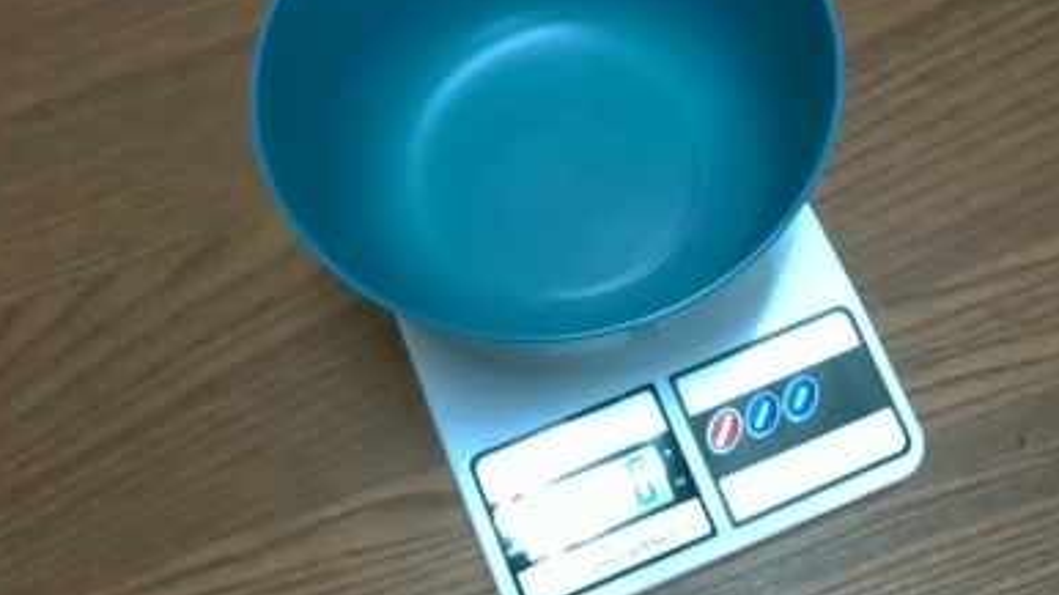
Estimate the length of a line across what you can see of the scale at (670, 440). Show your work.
Real size ≈ 14.9 cm
Opposite edges: (459, 483), (870, 328)
Apparent size = √((870 - 459)² + (483 - 328)²) = 439 px
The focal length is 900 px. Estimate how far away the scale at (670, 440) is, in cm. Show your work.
Depth = focal length · real size / apparent size = 900 · 14.9 / 439 = 30.5 cm
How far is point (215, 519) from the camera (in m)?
0.317
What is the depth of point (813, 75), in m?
0.258
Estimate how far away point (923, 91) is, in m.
0.359
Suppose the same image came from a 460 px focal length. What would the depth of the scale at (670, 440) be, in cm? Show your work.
Depth = focal length · real size / apparent size = 460 · 14.9 / 439 = 15.6 cm
